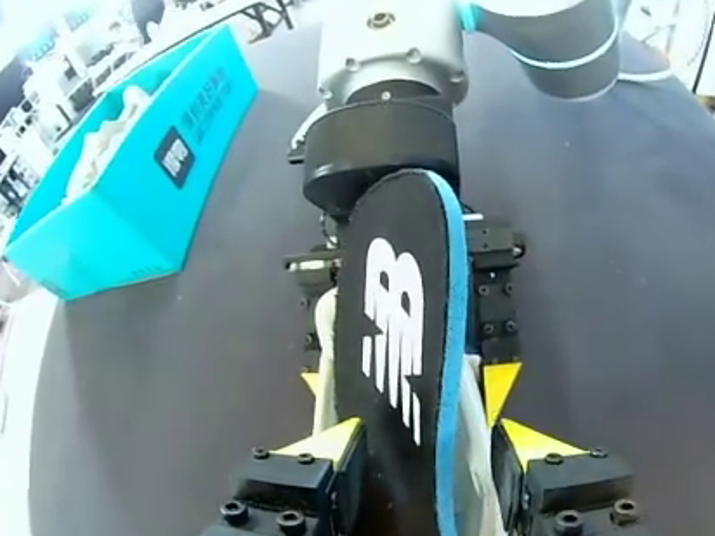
- How much distance separates the camera from the spot at pixel (596, 151), in cm?
- 28.7cm
- How much distance separates the camera from the spot at pixel (203, 503), in cm?
- 22.6cm
- How much distance separates the camera from the spot at pixel (278, 23), in cm?
- 177.4cm
- How much distance separates the camera from the spot at pixel (295, 104), in cm?
- 47.8cm
- How much distance separates the camera from the spot at pixel (169, 276), in cm?
- 36.6cm
- How much distance separates the camera from the spot at pixel (634, 52), in cm?
- 36.9cm
- How far from the camera would you say the spot at pixel (181, 443) is, in cm?
- 25.9cm
